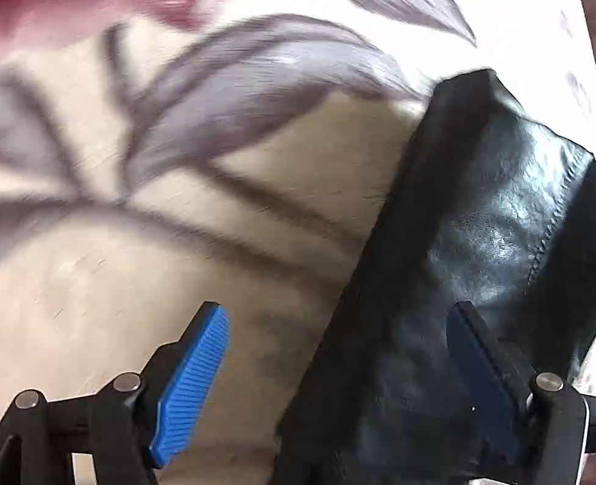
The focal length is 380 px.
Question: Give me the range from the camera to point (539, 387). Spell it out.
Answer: Six centimetres.

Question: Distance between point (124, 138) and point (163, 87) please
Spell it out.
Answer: Three centimetres.

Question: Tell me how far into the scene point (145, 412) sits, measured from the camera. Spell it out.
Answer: Seven centimetres.

